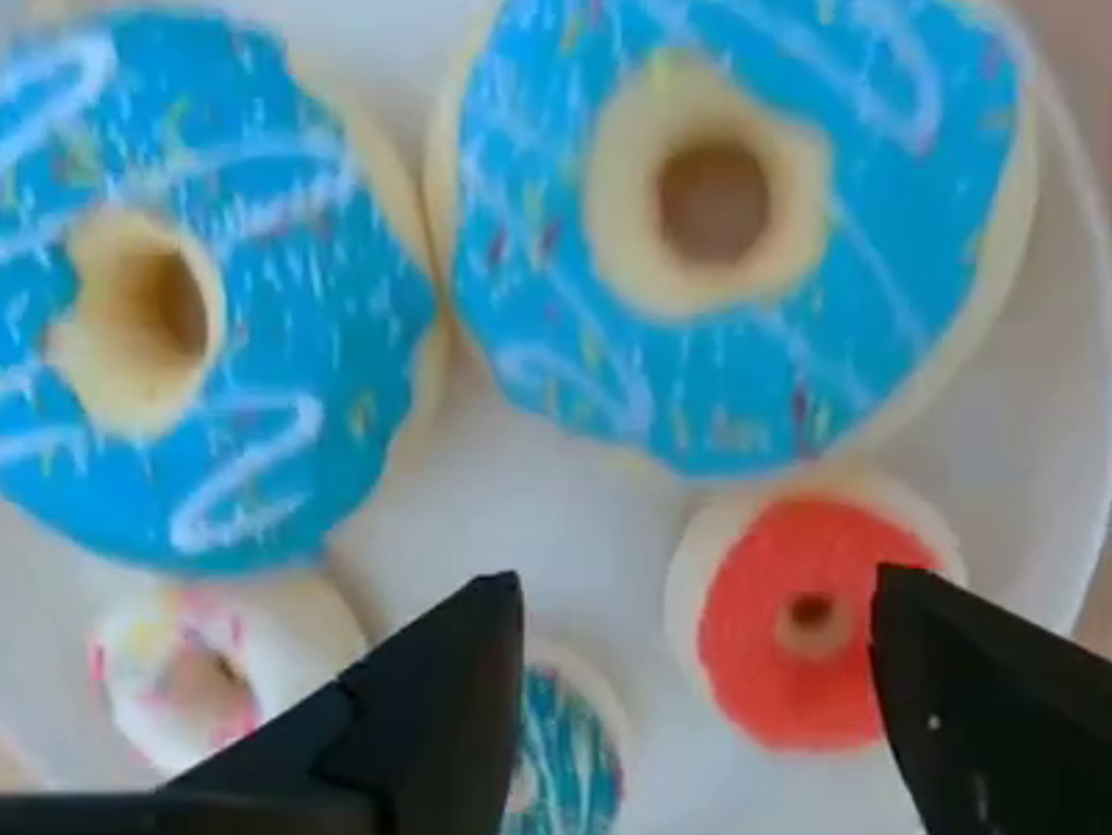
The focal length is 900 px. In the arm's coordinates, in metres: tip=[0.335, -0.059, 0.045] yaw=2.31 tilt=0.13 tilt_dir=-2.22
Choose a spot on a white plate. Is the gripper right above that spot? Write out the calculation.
White plate: at (542, 536)
Going straight down, the gripper lands at: (672, 486)
Error right in the picture ≈ -0.023 m
Error up in the picture ≈ -0.009 m
Picture right, in the arm's axes = (cos(yaw), sin(yaw)) = (cos(2.31), sin(2.31)) = (-0.674, 0.739)
Picture up, in the arm's axes = (-sin(yaw), cos(yaw)) = (-0.739, -0.674)
Move = error right · picture right + error up · picture up = -0.023 · (-0.674, 0.739) + (-0.009) · (-0.739, -0.674) = (0.022, -0.011) m
Target = tip + move = (0.335, -0.059) + (0.022, -0.011) = (0.357, -0.070) m
Length of the move = √(0.022² + (-0.011)²) = 0.025 m
Lined up (within 0.02 m)? 0.025 ≥ 0.02, so no
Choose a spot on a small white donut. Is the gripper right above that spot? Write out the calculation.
Small white donut: at (189, 681)
Going straight down, the gripper lands at: (672, 486)
Error right in the picture ≈ -0.080 m
Error up in the picture ≈ -0.028 m
Picture right, in the arm's axes = (cos(yaw), sin(yaw)) = (cos(2.31), sin(2.31)) = (-0.674, 0.739)
Picture up, in the arm's axes = (-sin(yaw), cos(yaw)) = (-0.739, -0.674)
Move = error right · picture right + error up · picture up = -0.080 · (-0.674, 0.739) + (-0.028) · (-0.739, -0.674) = (0.075, -0.040) m
Target = tip + move = (0.335, -0.059) + (0.075, -0.040) = (0.410, -0.099) m
Length of the move = √(0.075² + (-0.040)²) = 0.085 m
Lined up (within 0.02 m)? 0.085 ≥ 0.02, so no
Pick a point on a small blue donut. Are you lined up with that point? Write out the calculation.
Small blue donut: at (564, 778)
Going straight down, the gripper lands at: (672, 486)
Error right in the picture ≈ -0.018 m
Error up in the picture ≈ -0.048 m
Picture right, in the arm's axes = (cos(yaw), sin(yaw)) = (cos(2.31), sin(2.31)) = (-0.674, 0.739)
Picture up, in the arm's axes = (-sin(yaw), cos(yaw)) = (-0.739, -0.674)
Move = error right · picture right + error up · picture up = -0.018 · (-0.674, 0.739) + (-0.048) · (-0.739, -0.674) = (0.048, 0.019) m
Target = tip + move = (0.335, -0.059) + (0.048, 0.019) = (0.383, -0.040) m
Length of the move = √(0.048² + 0.019²) = 0.052 m
Lined up (within 0.02 m)? 0.052 ≥ 0.02, so no
